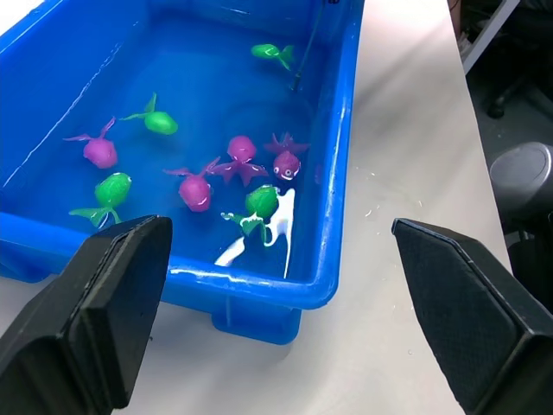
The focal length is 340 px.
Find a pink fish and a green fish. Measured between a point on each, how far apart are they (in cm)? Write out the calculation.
Pink fish: pixel (98, 150), depth ≈ 20.4 cm
Green fish: pixel (112, 192), depth ≈ 19.1 cm
Gap across the image ≈ 2.9 cm
Depth gap = 20.4 - 19.1 = 1.3 cm
Straight-line distance = sqrt(gap across the image^2 + depth gap^2) = sqrt(2.9^2 + 1.3^2) = 3.2 cm
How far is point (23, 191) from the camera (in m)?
0.194
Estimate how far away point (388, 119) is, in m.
0.297
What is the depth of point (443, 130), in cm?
29.8
